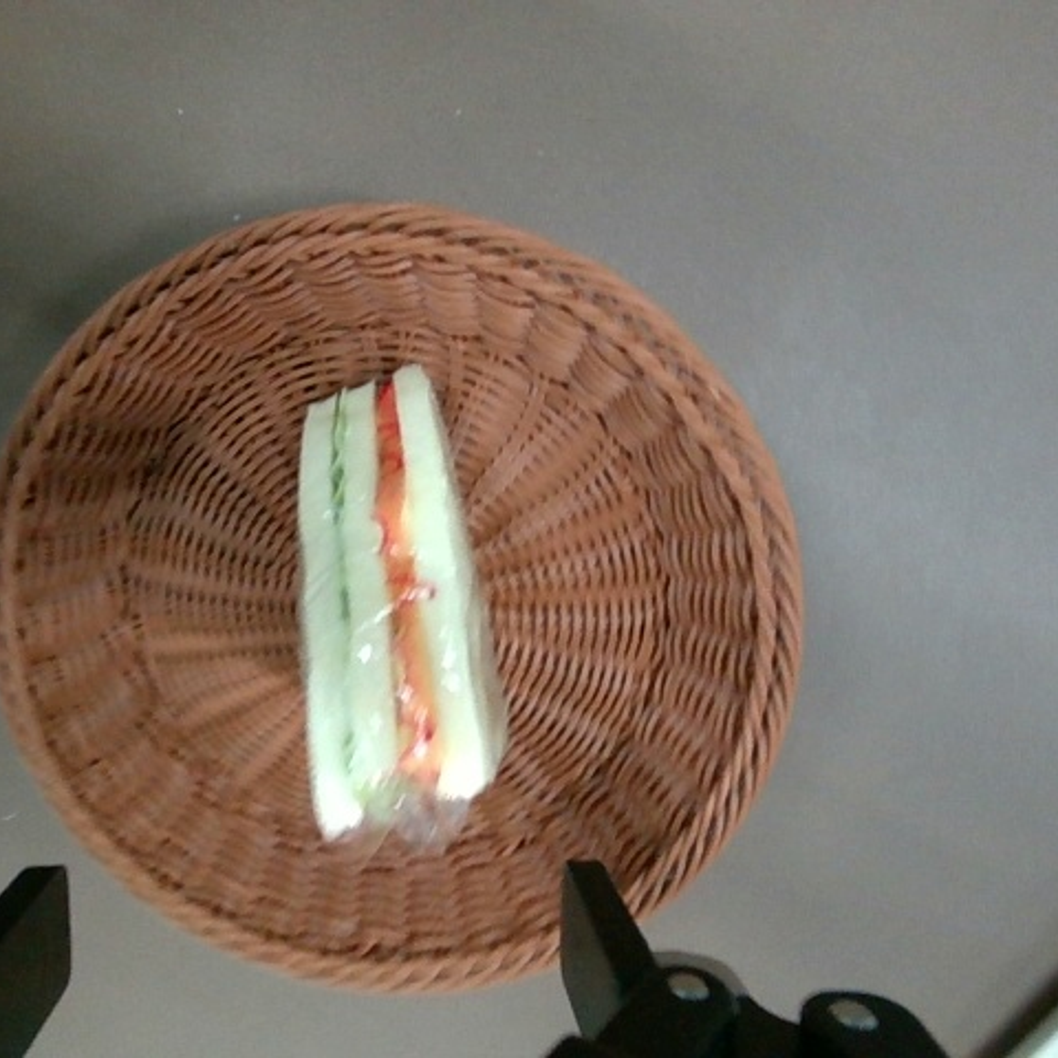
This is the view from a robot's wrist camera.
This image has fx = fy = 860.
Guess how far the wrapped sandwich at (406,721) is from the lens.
roughly 9.4 inches
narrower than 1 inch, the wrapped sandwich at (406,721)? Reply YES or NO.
NO
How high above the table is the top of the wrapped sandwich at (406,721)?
roughly 5.1 inches
